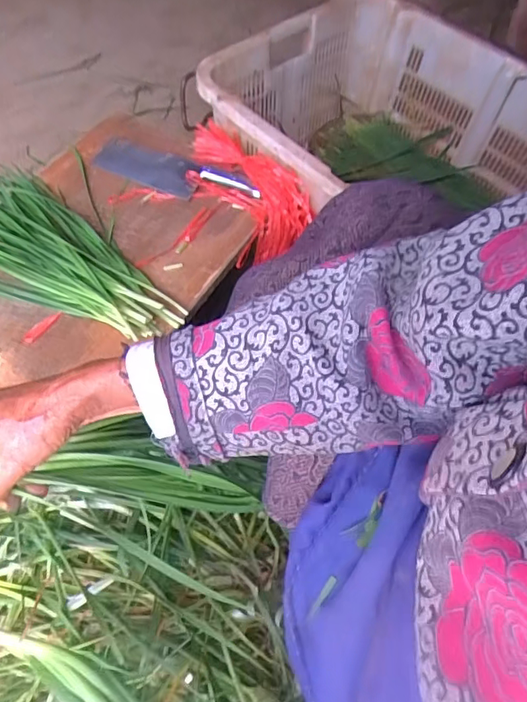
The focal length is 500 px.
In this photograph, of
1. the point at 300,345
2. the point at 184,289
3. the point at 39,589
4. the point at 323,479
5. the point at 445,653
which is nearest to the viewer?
the point at 445,653

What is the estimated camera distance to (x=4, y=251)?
27.44 inches

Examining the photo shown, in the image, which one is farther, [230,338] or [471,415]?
[230,338]

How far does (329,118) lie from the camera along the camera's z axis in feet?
3.831

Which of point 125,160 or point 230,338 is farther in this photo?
point 125,160

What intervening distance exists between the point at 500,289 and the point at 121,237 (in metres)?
0.619

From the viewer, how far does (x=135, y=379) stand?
36.5cm

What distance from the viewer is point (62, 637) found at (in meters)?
0.547

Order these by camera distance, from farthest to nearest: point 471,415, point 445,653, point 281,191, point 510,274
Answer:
point 281,191 → point 471,415 → point 510,274 → point 445,653

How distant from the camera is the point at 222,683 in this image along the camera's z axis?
20.36 inches

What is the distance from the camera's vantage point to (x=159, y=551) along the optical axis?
596 millimetres

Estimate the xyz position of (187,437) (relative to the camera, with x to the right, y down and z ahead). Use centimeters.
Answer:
(-5.8, 6.5, 38.0)

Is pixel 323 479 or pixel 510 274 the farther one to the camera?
pixel 323 479

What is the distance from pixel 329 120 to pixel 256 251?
1.792ft

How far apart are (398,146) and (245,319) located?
0.906m

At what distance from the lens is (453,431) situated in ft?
0.957

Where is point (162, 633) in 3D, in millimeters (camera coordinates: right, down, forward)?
(-106, 295, 525)

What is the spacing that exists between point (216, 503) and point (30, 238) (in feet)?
1.542

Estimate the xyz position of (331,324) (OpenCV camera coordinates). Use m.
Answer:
(0.048, -0.019, 0.356)

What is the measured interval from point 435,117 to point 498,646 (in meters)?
1.075

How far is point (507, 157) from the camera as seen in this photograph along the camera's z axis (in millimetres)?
1006

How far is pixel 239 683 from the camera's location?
1.669 ft

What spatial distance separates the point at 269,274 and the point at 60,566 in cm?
42.5
